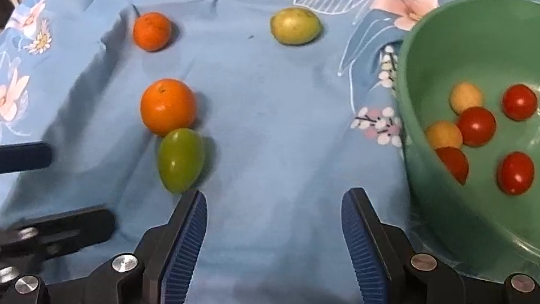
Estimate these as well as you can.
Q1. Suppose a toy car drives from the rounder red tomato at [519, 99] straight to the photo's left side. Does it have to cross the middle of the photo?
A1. yes

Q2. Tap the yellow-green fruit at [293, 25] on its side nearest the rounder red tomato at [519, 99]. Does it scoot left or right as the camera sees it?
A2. left

